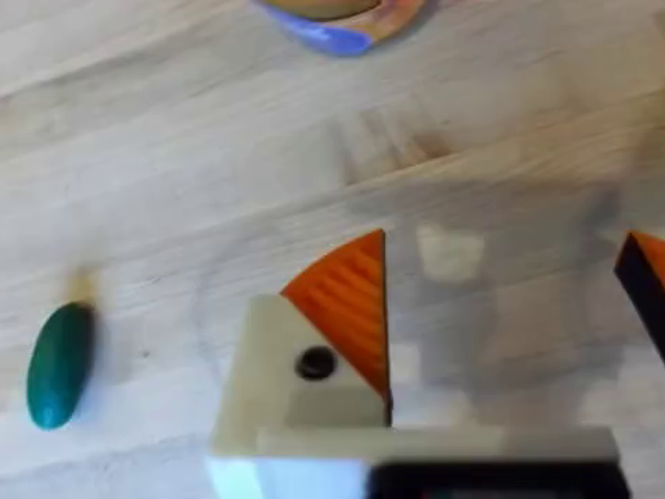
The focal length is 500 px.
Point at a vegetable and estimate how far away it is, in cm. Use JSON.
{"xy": [63, 363], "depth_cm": 34.4}
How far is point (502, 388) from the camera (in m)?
0.33
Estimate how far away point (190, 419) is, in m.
0.35
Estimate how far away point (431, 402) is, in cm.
33.1
